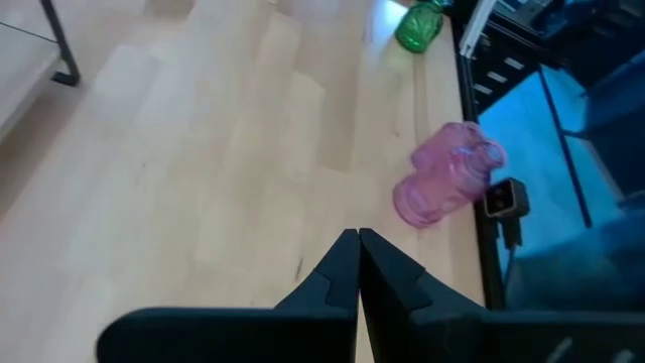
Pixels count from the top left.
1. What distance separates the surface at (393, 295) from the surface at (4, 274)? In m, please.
0.302 metres
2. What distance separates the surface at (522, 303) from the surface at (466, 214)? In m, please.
0.148 metres
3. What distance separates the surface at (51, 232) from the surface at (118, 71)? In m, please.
0.175 metres
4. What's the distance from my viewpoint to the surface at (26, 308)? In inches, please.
9.1 inches
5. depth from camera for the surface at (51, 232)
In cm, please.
25.5 centimetres
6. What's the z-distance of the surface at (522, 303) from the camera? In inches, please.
17.5 inches
